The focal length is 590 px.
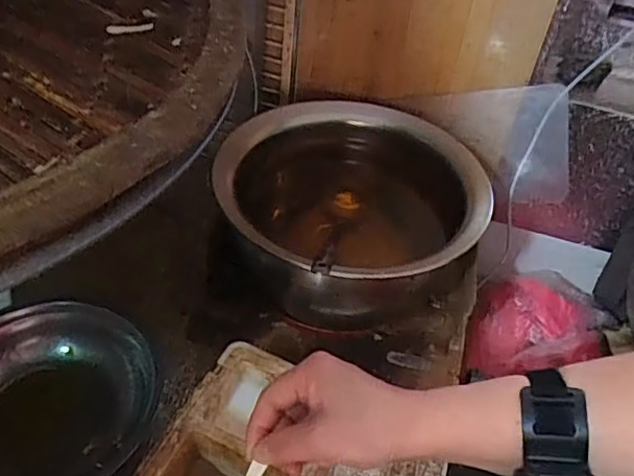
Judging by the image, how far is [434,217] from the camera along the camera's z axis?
0.650 meters

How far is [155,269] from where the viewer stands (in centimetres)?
64.0

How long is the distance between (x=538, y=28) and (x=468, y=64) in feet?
0.370

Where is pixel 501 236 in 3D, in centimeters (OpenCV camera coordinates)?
(23.4, -0.2, 75.5)

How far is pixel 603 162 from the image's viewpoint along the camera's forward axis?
0.668 meters

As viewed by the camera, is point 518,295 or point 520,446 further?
point 518,295

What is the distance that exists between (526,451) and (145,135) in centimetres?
27.8

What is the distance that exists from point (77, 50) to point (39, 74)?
29mm

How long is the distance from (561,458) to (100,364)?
396mm

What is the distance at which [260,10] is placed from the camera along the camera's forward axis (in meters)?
0.631

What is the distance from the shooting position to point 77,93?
0.279 metres

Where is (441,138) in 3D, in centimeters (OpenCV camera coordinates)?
(13.3, -10.6, 63.1)

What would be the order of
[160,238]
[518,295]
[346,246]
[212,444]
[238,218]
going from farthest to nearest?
[518,295] → [160,238] → [346,246] → [238,218] → [212,444]

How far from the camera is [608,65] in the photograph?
0.634m

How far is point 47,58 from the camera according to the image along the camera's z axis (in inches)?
11.70

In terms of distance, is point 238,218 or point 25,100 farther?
point 238,218

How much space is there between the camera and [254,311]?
0.618m

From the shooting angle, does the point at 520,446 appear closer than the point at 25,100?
No

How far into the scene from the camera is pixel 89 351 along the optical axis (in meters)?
0.546

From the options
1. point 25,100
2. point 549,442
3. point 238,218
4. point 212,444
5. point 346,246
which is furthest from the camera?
point 346,246

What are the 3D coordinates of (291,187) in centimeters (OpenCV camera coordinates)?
(-2.7, -5.4, 63.1)

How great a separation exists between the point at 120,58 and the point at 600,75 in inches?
20.97

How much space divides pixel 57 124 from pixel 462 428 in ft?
0.909
